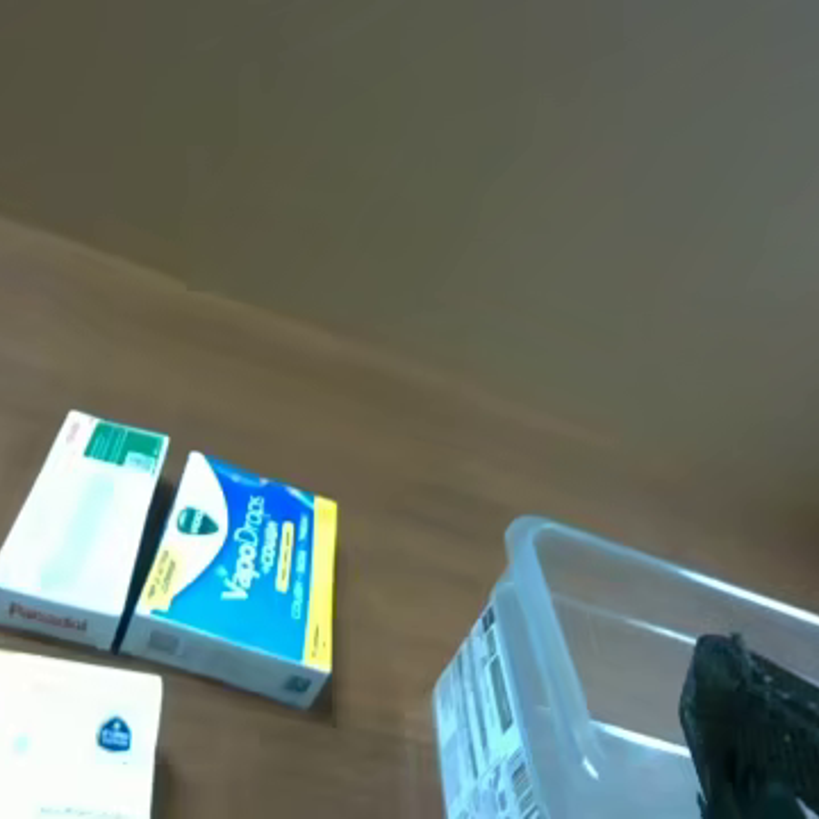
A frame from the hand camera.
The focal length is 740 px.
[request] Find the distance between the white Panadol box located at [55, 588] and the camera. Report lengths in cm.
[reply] Approximately 27.1 cm
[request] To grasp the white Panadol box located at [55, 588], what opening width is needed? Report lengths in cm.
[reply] Approximately 4.8 cm
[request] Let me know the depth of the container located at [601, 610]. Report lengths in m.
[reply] Approximately 0.310 m
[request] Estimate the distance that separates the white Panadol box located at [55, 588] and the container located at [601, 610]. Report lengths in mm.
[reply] Approximately 220 mm
